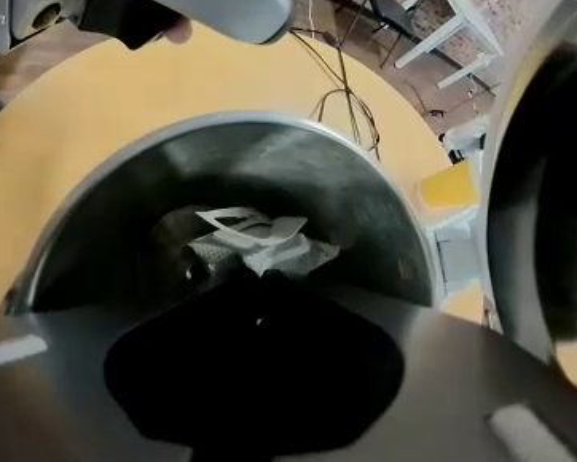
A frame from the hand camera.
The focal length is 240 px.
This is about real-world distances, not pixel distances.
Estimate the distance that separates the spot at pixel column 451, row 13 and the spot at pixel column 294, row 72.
The distance from the spot at pixel column 451, row 13 to the spot at pixel column 294, row 72 is 2.611 metres.
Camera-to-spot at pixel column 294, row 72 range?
Measured from the camera, the spot at pixel column 294, row 72 is 0.335 metres away.
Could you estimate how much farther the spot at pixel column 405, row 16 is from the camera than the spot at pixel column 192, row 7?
The range offset of the spot at pixel column 405, row 16 beyond the spot at pixel column 192, row 7 is 1.198 metres.
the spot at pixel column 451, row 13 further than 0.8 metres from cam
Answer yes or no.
yes
